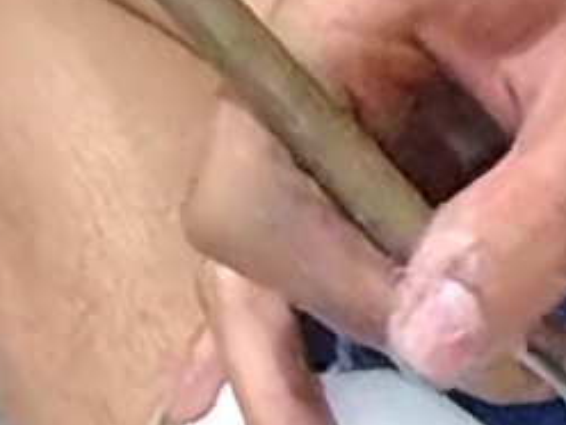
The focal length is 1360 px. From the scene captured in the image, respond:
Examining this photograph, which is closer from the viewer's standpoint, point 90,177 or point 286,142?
point 286,142

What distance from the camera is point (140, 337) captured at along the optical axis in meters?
0.353

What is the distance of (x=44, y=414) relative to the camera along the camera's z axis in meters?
0.364

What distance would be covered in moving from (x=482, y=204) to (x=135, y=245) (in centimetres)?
17.4

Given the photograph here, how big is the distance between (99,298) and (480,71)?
165mm

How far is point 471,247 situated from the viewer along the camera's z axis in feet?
0.664

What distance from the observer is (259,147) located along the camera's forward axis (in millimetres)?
212

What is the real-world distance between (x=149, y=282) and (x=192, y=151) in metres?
0.041

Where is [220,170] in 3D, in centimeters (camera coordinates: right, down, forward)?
(-1.0, -0.7, 21.3)

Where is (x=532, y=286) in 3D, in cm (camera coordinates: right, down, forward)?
(3.7, 1.1, 20.1)

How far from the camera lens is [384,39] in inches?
8.47

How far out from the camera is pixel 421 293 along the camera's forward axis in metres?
0.206

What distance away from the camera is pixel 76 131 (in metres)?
0.385

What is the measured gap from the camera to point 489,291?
0.662ft

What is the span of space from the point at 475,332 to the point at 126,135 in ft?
0.646

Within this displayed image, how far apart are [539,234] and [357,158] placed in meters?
0.030

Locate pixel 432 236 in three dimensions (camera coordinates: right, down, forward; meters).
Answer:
(0.023, 0.004, 0.207)

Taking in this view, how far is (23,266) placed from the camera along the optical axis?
0.379 meters

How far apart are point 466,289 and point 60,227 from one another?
0.193 meters
